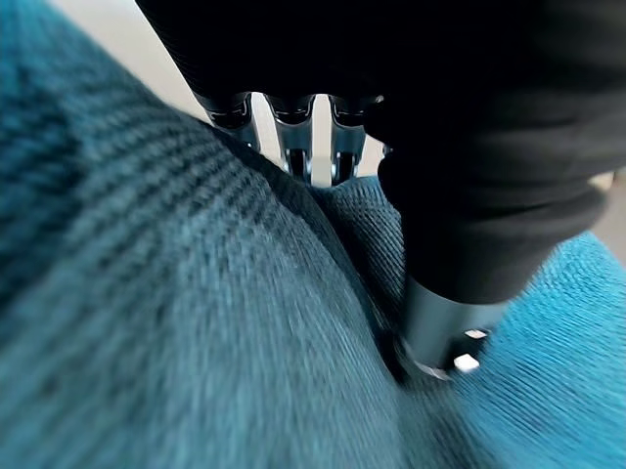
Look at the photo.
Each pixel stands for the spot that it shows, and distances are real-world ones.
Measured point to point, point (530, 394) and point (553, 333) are 21 mm apart.
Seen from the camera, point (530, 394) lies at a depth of 90 mm.
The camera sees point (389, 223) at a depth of 103 mm.
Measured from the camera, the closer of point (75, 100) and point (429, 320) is point (75, 100).
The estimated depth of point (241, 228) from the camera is 75 mm.
